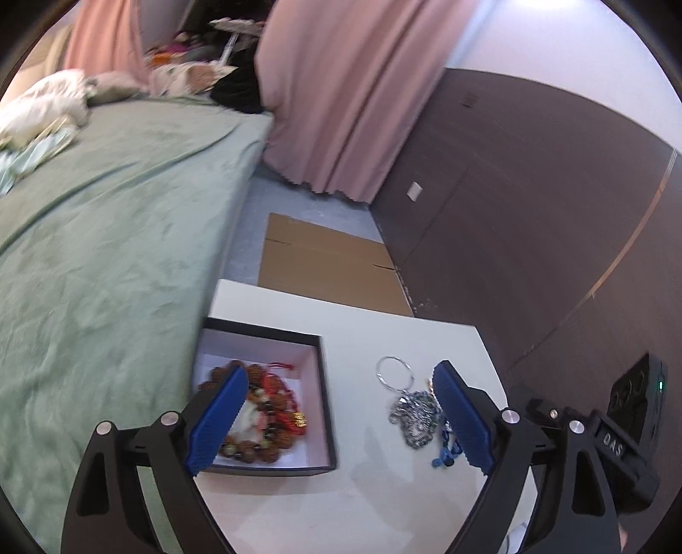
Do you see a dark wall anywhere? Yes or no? yes
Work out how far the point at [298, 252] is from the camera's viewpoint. 114.5 cm
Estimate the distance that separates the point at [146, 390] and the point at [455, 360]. 40.1 cm
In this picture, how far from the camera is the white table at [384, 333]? 35.0 cm
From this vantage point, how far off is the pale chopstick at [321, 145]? pale chopstick not found
